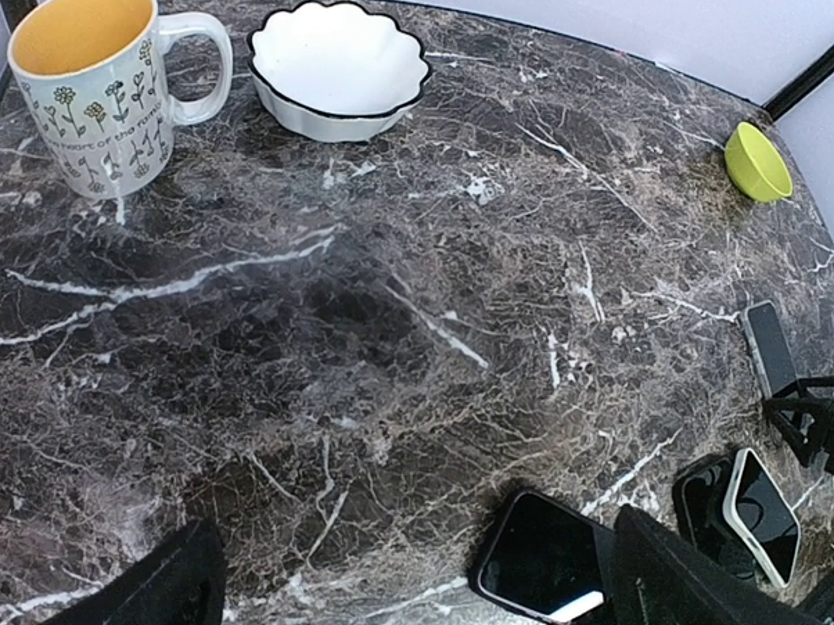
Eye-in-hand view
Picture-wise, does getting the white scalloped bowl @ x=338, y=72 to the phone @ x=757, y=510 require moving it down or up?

down

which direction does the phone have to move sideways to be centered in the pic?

left

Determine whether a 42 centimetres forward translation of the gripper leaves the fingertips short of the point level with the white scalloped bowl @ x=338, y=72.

no

